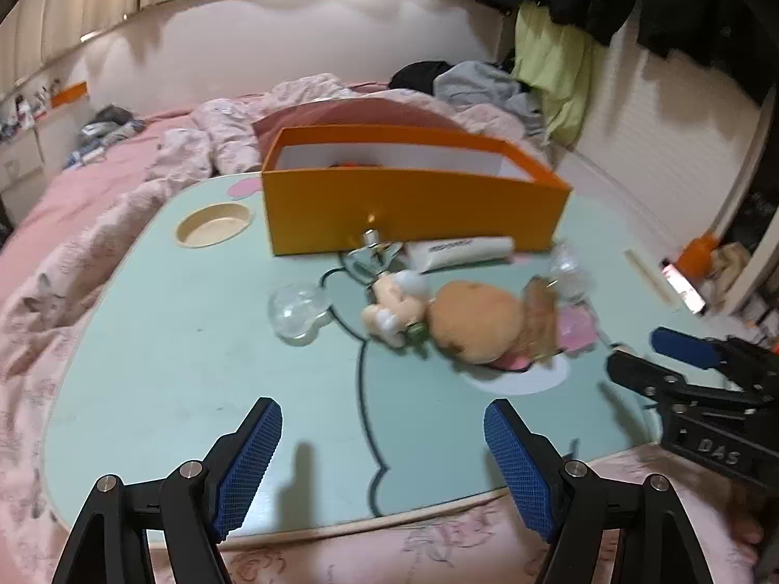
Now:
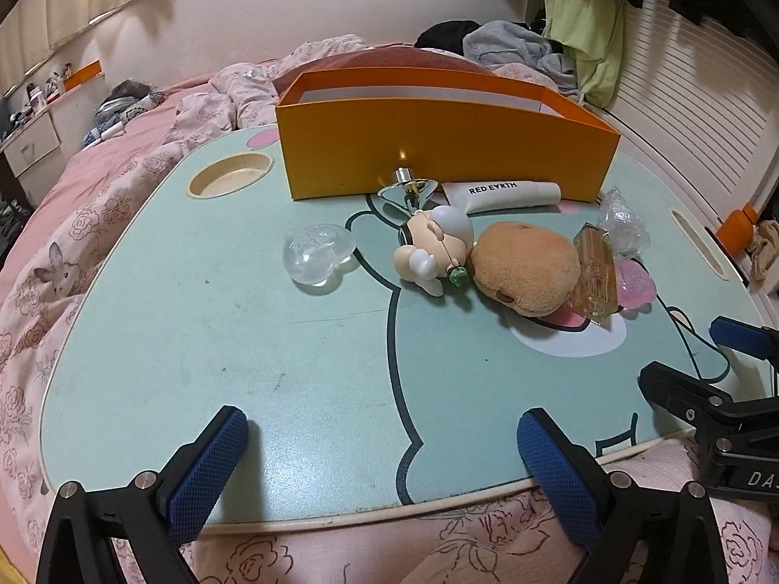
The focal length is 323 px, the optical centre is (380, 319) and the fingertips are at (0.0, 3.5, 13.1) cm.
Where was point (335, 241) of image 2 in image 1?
[312, 298]
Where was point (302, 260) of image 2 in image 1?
[284, 314]
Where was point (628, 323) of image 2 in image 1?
[570, 362]
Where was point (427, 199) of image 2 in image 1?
[392, 258]
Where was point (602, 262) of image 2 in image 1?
[545, 311]
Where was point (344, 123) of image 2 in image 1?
[321, 191]
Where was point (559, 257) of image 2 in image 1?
[503, 312]
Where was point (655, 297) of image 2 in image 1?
[596, 338]
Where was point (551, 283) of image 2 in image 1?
[495, 335]
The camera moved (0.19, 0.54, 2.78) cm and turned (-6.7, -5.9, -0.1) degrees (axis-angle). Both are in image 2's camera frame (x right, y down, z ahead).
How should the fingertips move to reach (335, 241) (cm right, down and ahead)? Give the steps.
In image 1: (312, 298)
Lens distortion: too large to triangulate
Depth by eye: about 16.1 cm
Right of the camera = (x - centre x) * depth / focal length = (335 - 380) * 16.1 / 323 = -2.2 cm
Down from the camera = (y - centre y) * depth / focal length = (241 - 319) * 16.1 / 323 = -3.9 cm
From the fingertips = (right, down, depth) - fingertips = (-2.2, -3.9, 16.1) - (0.0, 3.5, 13.1) = (-2.2, -7.4, 3.0) cm
Between the fingers? no
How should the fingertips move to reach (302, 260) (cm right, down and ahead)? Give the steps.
In image 1: (284, 314)
Lens distortion: too large to triangulate
Depth by eye: about 15.5 cm
Right of the camera: about -3.9 cm
Down from the camera: about -2.9 cm
From the fingertips = (right, down, depth) - fingertips = (-3.9, -2.9, 15.5) - (0.0, 3.5, 13.1) = (-3.9, -6.4, 2.4) cm
Between the fingers? no
